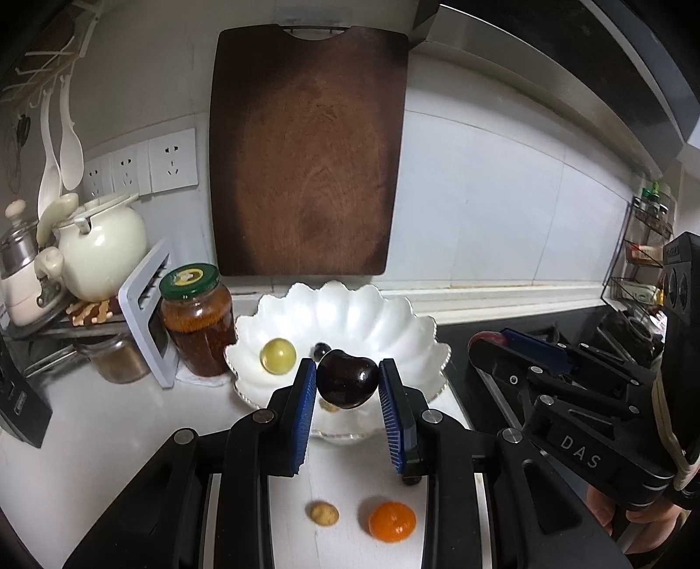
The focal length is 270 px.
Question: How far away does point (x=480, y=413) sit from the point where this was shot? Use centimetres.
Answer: 31.3 centimetres.

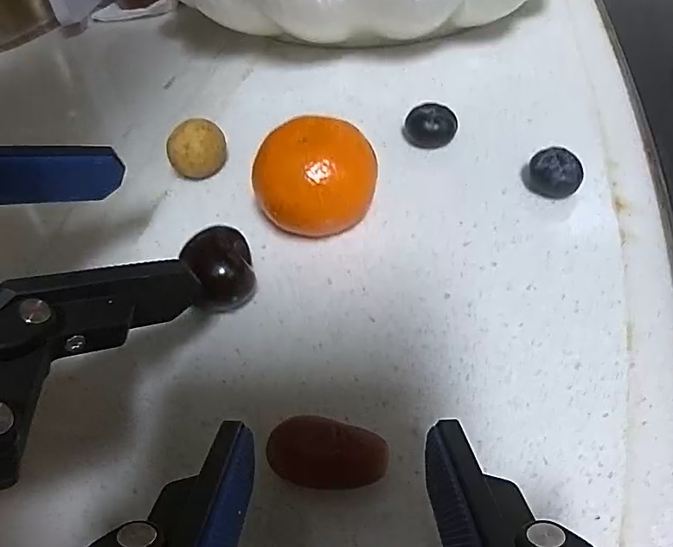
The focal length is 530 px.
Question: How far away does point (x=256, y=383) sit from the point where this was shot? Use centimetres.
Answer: 16.2 centimetres.

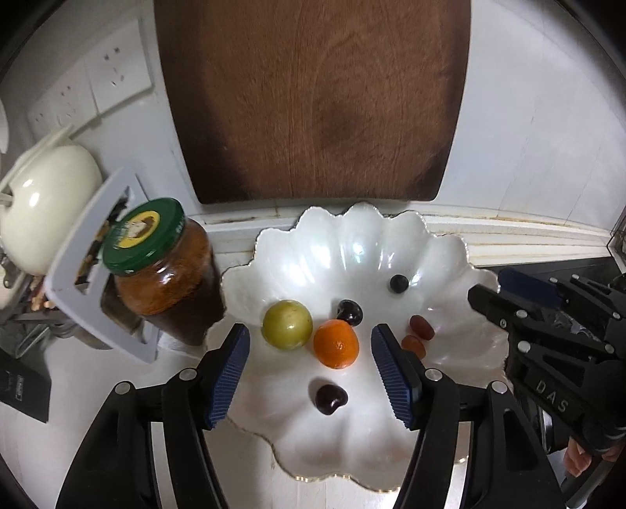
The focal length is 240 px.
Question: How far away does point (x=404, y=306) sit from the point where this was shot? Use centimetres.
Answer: 26.0 centimetres.

